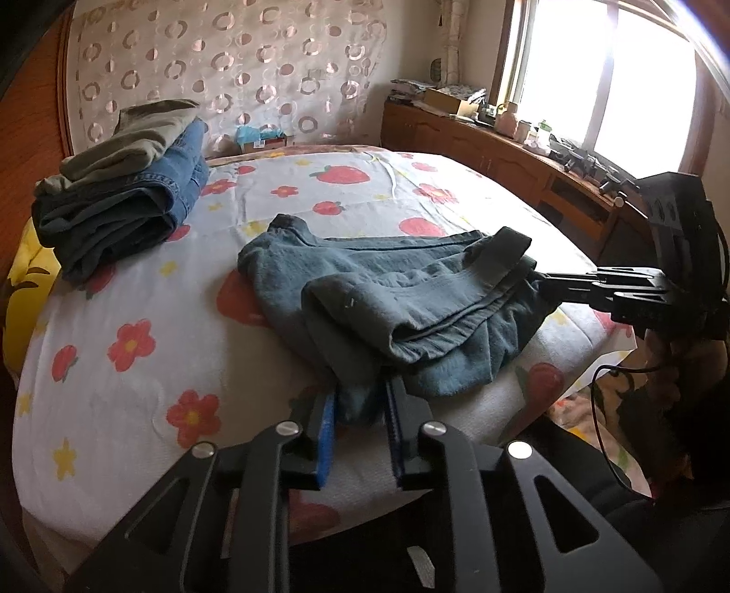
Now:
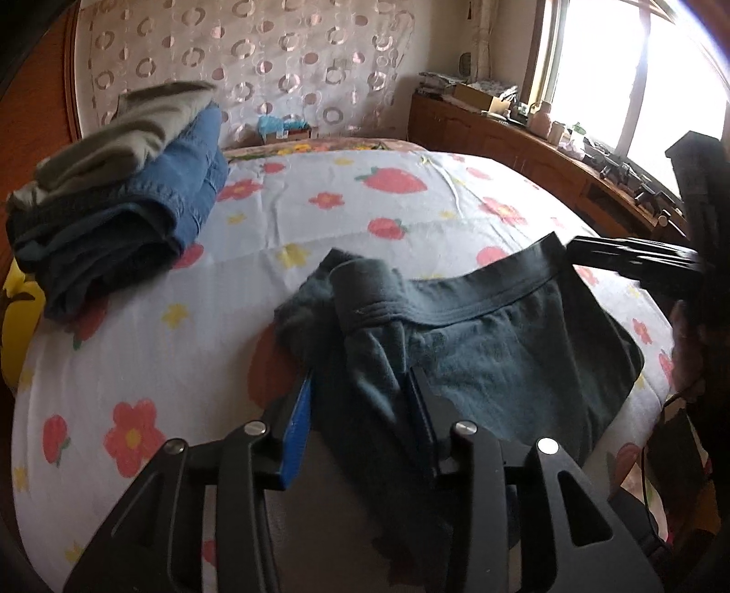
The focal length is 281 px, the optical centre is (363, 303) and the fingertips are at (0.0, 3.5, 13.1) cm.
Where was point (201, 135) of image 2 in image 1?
[189, 142]
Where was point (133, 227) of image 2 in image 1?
[142, 205]
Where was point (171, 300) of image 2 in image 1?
[165, 259]
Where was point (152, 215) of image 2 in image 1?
[157, 196]
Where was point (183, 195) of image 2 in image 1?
[178, 184]
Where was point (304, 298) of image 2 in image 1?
[257, 241]
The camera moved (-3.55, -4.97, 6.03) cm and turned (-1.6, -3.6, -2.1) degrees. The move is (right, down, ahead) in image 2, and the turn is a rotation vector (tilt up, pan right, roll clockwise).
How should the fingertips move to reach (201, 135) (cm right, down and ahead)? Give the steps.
In image 1: (189, 142)
Lens distortion: too large to triangulate
Depth ≈ 17.0 cm
Right of the camera ≈ -13.1 cm
Down from the camera ≈ -13.6 cm
From the fingertips = (right, down, depth) - fingertips = (-13.1, -13.6, 17.0) - (0.0, 3.5, 13.1) = (-13.1, -17.1, 3.9) cm
Between the fingers? no
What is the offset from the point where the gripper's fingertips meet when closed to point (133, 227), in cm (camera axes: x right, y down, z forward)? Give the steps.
In image 1: (142, 205)
Lens distortion: too large to triangulate
Depth ≈ 12.2 cm
Right of the camera ≈ -13.8 cm
Down from the camera ≈ -4.5 cm
From the fingertips = (right, down, depth) - fingertips = (-13.8, -4.5, 12.2) - (0.0, 3.5, 13.1) = (-13.8, -8.0, -0.9) cm
Between the fingers? no
